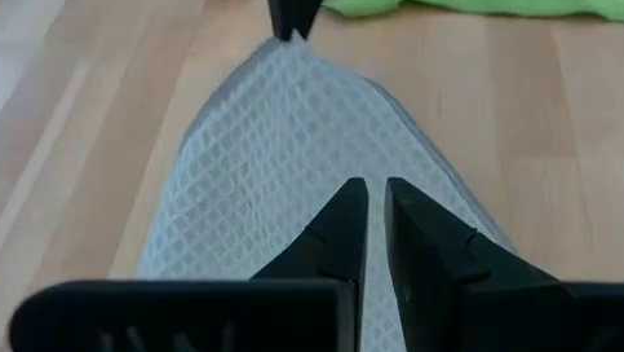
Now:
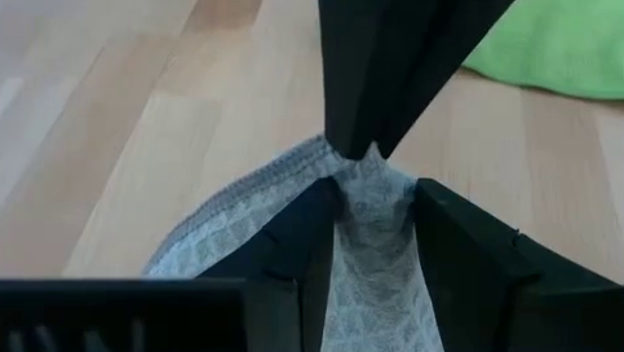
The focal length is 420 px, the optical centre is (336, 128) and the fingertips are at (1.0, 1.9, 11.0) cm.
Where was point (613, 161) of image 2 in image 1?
[566, 66]
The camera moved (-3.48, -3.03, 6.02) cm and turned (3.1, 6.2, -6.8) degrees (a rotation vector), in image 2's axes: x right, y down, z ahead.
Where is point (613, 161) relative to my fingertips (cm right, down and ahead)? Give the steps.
Same point in image 1: (566, 66)
Lens distortion: small
With the camera's turn undone = (566, 66) rotated by (-3.1, -6.2, 6.8) degrees = (513, 115)
Disparity in x = 513 − 613 = -100 px
Pixels from centre = 513 − 336 = 177 px
Depth = (focal length × move right − pixels from centre × move ahead) ÷ disparity = (420 × (-3.48) − 177 × 6.02) ÷ (-100) = (-1461.6 − 1065.54) ÷ (-100) = -2527.14 ÷ (-100) = 25.3 cm
Right of the camera = (x − centre x) × depth ÷ focal length = (613 − 336) × 25.3 ÷ 420 = 16.7 cm
Down from the camera = (y − centre y) × depth ÷ focal length = (161 − 128) × 25.3 ÷ 420 = 2.0 cm
Offset = (right, down, depth) − fingertips = (16.7, 2.0, 25.3) − (1.0, 1.9, 11.0) = (15.7, 0.1, 14.3) cm
Between the fingers? no
